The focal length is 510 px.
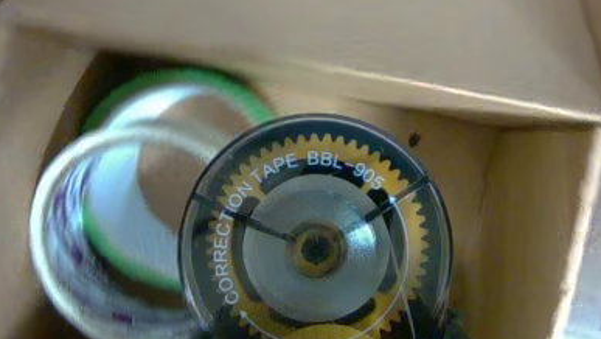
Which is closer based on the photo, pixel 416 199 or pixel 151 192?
pixel 416 199

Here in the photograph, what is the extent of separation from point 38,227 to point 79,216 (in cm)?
2.5

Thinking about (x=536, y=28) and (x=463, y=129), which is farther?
(x=463, y=129)

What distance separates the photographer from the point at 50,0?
165 millimetres

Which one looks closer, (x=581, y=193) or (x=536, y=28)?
(x=581, y=193)

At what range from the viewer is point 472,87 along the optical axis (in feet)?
0.507

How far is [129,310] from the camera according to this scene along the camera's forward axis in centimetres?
21.3

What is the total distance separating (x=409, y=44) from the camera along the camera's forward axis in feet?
0.544

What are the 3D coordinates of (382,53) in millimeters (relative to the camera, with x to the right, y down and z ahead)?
(27, -38, 162)

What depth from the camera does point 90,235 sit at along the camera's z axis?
0.215 m

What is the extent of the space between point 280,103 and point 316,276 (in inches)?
6.75

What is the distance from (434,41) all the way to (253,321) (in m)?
0.121

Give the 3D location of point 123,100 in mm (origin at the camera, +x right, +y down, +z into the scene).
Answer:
(-73, -29, 212)

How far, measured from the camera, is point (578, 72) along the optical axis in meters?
0.161

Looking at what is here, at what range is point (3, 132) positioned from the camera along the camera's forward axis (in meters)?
0.173

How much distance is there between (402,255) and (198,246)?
3.5cm

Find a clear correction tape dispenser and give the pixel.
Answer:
(314, 249)

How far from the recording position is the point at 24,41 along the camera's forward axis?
0.571 feet
